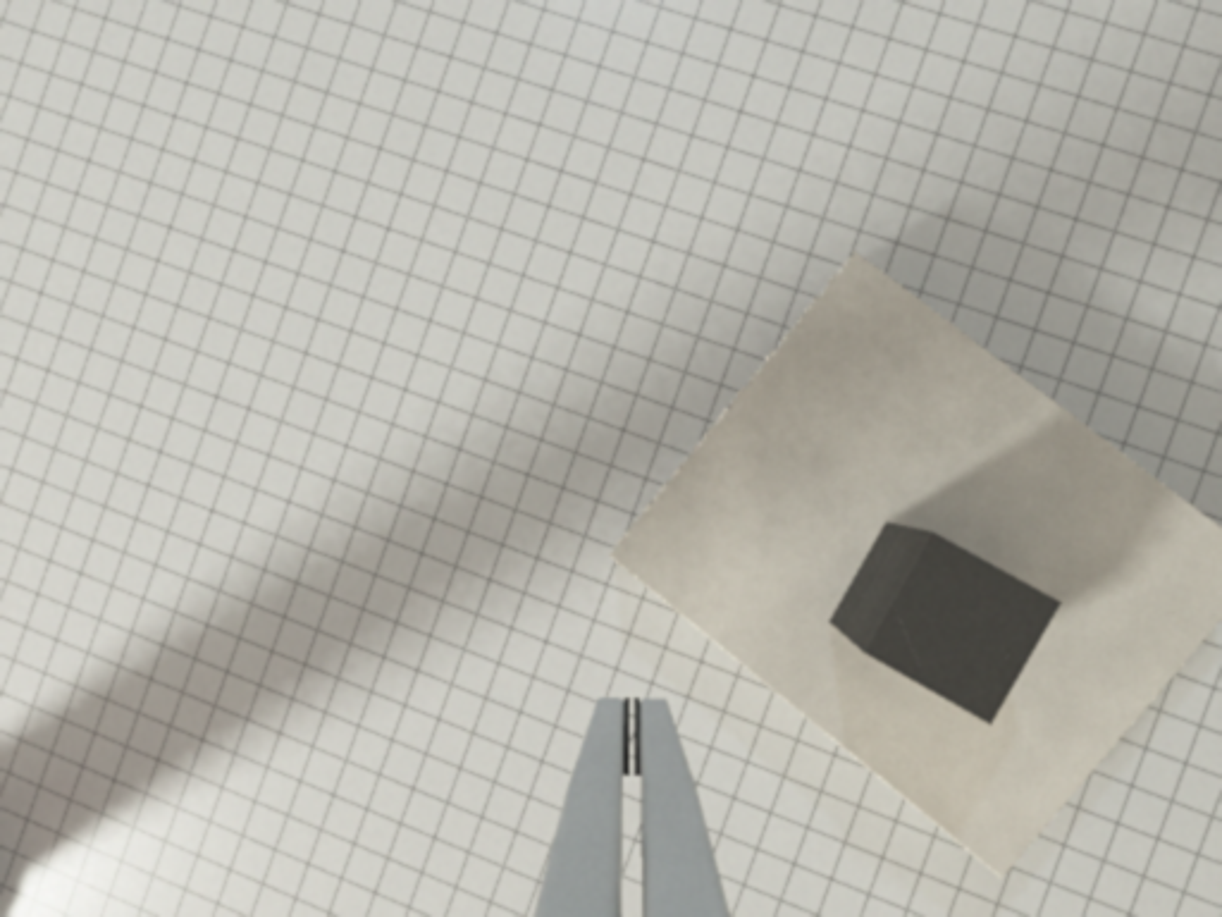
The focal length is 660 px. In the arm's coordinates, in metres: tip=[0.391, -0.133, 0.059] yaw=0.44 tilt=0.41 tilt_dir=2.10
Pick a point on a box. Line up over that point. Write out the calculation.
Box: pixel (967, 474)
Spot straight below the gripper: (645, 587)
Error right in the image ≈ 0.122 m
Error up in the image ≈ 0.051 m
Image right, in the arm's axes = (cos(yaw), sin(yaw)) = (cos(0.44), sin(0.44)) = (0.905, 0.426)
Image up, in the arm's axes = (-sin(yaw), cos(yaw)) = (-0.426, 0.905)
Move = error right · image right + error up · image up = 0.122 · (0.905, 0.426) + 0.051 · (-0.426, 0.905) = (0.089, 0.098) m
New position = tip + move = (0.391, -0.133) + (0.089, 0.098) = (0.480, -0.035) m
Length of the move = √(0.089² + 0.098²) = 0.132 m
Lined up to begin with (within 0.02 m)? 0.132 ≥ 0.02, so no
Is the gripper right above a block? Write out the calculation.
Block: pixel (943, 617)
Spot straight below the gripper: (645, 587)
Error right in the image ≈ 0.095 m
Error up in the image ≈ 0.005 m, ignoring height (the point only appears below the landing spot because of the viewpoint)
Image right, in the arm's axes = (cos(yaw), sin(yaw)) = (cos(0.44), sin(0.44)) = (0.905, 0.426)
Image up, in the arm's axes = (-sin(yaw), cos(yaw)) = (-0.426, 0.905)
Move = error right · image right + error up · image up = 0.095 · (0.905, 0.426) + 0.005 · (-0.426, 0.905) = (0.084, 0.045) m
New position = tip + move = (0.391, -0.133) + (0.084, 0.045) = (0.475, -0.088) m
Length of the move = √(0.084² + 0.045²) = 0.095 m
Lined up (within 0.02 m)? 0.095 ≥ 0.02, so no
